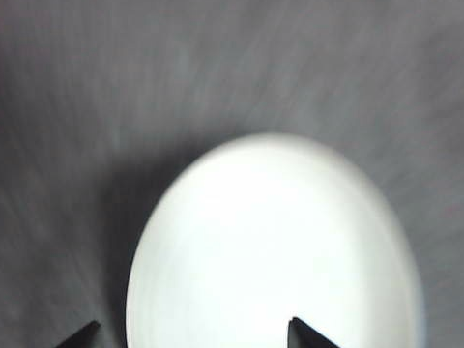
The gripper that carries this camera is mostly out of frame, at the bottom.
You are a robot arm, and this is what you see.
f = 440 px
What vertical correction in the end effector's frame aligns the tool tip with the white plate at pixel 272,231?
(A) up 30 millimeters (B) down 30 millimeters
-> (B)
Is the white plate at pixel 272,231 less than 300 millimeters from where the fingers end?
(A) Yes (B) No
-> (A)
